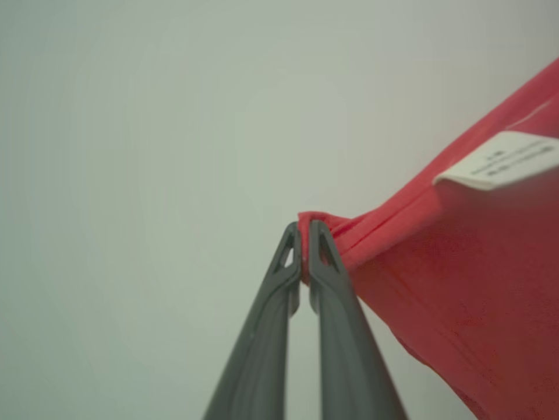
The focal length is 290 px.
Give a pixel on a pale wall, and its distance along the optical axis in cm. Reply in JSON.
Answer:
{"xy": [102, 145], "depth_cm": 40.8}

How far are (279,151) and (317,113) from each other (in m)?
0.075

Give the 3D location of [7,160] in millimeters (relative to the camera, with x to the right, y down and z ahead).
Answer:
(-399, -73, 426)

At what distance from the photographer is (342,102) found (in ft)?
1.299

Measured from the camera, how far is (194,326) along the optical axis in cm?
40.1

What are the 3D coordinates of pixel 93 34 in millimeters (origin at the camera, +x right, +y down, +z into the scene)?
(-273, -258, 429)

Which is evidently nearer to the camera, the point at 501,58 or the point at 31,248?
the point at 501,58

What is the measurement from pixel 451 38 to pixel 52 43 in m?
0.582

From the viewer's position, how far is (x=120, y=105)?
1.347 feet

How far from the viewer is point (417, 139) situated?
0.381 m

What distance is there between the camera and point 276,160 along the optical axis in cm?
38.7

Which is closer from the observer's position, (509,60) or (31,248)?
(509,60)

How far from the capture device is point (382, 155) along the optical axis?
381mm

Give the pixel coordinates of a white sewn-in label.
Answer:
(510, 158)

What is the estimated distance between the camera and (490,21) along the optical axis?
1.216 ft

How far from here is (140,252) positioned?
40.5 cm

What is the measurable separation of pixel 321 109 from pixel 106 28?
33.8 centimetres

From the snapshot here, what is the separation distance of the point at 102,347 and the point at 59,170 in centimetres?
26.2
